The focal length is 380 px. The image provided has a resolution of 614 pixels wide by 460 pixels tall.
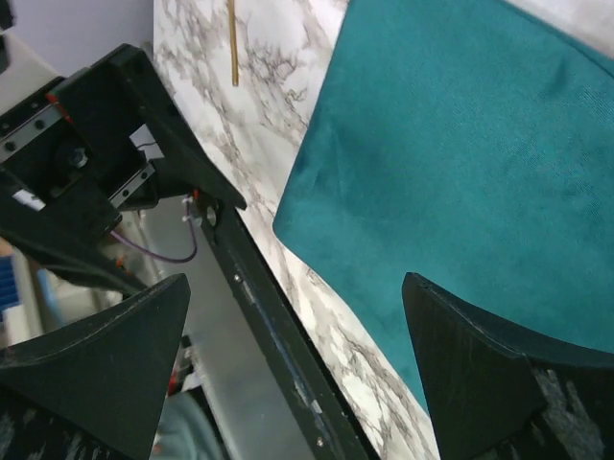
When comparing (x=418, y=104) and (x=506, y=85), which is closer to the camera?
(x=506, y=85)

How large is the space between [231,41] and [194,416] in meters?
0.989

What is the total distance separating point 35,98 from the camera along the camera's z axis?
0.215 metres

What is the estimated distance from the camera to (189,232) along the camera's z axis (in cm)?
69.9

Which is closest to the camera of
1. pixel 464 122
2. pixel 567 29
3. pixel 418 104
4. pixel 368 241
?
pixel 567 29

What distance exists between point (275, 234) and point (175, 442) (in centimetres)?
92.3

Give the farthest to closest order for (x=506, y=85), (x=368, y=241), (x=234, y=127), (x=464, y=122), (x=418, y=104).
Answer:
(x=234, y=127) → (x=368, y=241) → (x=418, y=104) → (x=464, y=122) → (x=506, y=85)

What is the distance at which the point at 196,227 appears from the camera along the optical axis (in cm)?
66.1

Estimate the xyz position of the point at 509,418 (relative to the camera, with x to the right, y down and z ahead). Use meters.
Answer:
(0.038, 0.035, 0.071)

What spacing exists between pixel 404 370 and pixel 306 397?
0.202 meters

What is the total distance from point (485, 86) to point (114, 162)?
253 millimetres

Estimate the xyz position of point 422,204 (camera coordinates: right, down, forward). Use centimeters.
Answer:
(7.3, -1.8, 24.4)

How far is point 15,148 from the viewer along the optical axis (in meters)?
0.213

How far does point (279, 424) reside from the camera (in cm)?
54.9

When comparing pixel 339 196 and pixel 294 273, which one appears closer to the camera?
pixel 339 196

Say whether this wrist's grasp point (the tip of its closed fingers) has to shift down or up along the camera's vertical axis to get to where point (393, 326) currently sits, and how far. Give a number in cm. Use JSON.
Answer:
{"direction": "down", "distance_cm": 5.4}

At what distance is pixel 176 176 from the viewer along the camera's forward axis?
0.560 meters

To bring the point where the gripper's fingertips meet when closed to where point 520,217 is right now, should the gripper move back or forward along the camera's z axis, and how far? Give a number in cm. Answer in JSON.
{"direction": "forward", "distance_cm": 4.4}

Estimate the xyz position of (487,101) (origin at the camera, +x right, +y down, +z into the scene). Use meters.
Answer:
(0.092, -0.067, 0.192)

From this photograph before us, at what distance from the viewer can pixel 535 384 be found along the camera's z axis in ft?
0.205

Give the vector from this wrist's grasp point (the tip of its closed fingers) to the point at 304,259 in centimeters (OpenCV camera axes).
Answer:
(0.1, 0.7, 22.0)

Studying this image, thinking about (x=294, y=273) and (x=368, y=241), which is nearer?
(x=368, y=241)

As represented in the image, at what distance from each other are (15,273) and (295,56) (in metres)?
2.483

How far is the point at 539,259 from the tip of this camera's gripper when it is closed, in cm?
13.0

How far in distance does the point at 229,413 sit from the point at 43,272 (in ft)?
6.285

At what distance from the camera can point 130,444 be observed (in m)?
0.100

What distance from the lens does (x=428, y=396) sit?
0.120m
